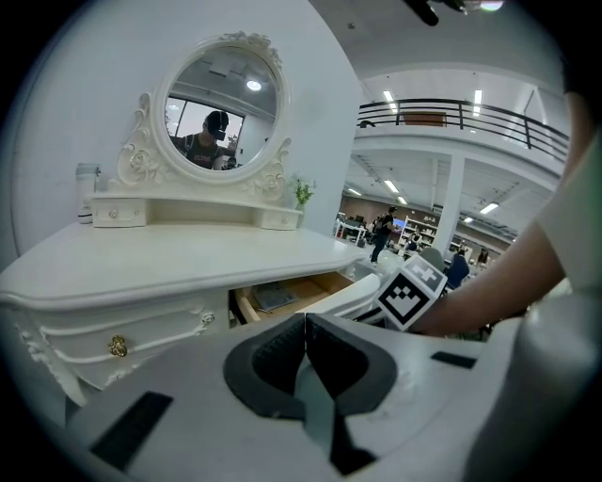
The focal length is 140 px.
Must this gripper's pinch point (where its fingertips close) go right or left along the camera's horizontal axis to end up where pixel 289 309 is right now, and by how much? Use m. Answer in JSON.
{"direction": "left", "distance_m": 0.042}

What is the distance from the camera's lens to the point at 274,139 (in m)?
0.539

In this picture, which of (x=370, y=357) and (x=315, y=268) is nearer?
(x=370, y=357)

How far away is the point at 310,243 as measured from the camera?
19.46 inches

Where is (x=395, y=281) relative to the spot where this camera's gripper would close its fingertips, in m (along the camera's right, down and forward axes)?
(0.117, -0.001, 0.056)

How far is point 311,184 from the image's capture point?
652 millimetres

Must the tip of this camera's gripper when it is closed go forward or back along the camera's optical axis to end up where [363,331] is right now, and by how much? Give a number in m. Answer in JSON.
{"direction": "back", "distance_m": 0.043}

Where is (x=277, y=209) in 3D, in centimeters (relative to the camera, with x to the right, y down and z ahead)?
(-9.8, -12.6, 53.4)

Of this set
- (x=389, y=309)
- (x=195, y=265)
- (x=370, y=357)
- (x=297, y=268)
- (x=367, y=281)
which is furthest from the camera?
(x=367, y=281)

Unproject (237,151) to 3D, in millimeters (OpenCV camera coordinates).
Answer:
(-259, -363, 480)

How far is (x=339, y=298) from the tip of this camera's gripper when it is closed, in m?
0.191

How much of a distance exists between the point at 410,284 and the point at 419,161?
368.0 centimetres

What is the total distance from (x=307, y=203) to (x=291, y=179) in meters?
0.195

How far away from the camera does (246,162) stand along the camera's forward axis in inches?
20.37

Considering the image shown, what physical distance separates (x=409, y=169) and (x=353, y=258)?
4134mm

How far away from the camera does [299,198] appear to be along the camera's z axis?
680mm

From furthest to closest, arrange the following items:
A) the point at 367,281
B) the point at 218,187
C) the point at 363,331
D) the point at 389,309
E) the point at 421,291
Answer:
the point at 218,187 → the point at 367,281 → the point at 389,309 → the point at 421,291 → the point at 363,331

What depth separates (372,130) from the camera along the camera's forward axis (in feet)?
7.791

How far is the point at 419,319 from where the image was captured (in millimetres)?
145

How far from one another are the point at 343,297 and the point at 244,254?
23.0 centimetres

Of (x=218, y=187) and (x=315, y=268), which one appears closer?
(x=315, y=268)

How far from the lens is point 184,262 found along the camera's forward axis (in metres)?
0.198

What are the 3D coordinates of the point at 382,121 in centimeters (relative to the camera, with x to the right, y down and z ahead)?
(177.8, -267.4, 233.4)

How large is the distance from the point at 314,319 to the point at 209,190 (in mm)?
555

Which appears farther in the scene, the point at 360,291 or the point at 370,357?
the point at 360,291

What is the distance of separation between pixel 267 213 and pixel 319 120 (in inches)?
25.26

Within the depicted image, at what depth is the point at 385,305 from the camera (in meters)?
0.172
